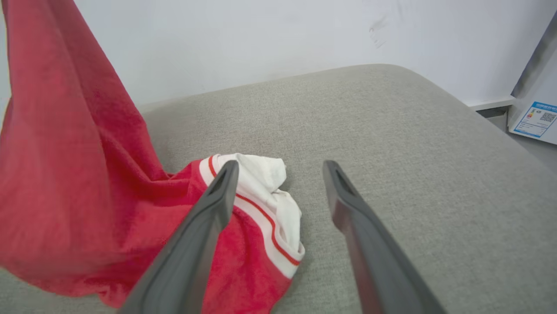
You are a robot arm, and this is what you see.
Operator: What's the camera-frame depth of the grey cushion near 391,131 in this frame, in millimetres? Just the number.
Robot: 247
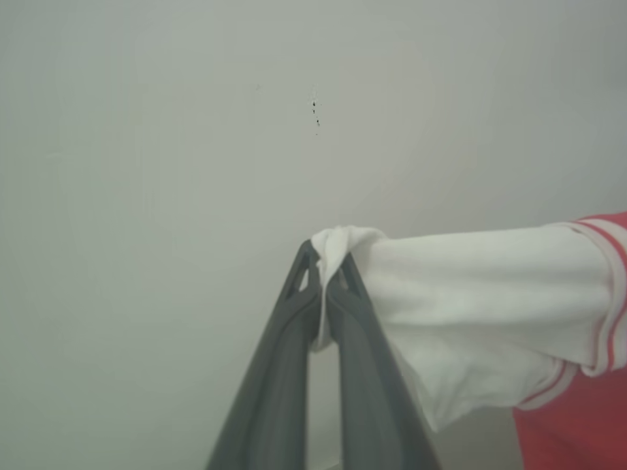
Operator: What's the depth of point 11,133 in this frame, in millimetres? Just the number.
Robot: 434
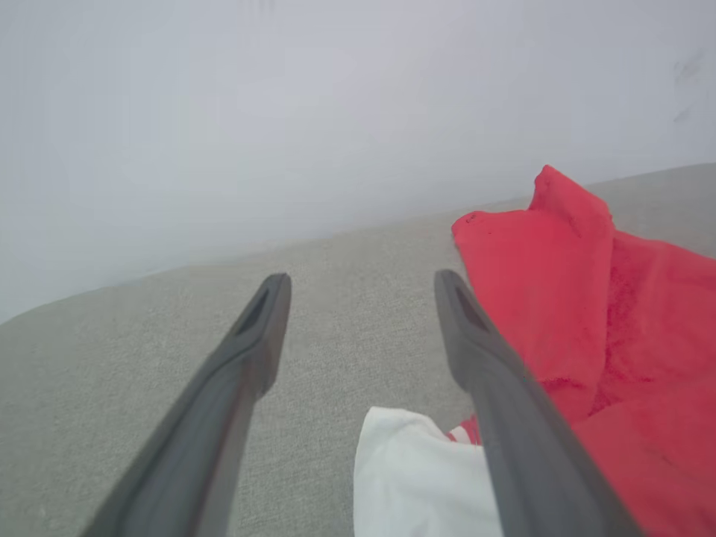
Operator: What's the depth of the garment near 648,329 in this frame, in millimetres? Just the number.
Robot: 247
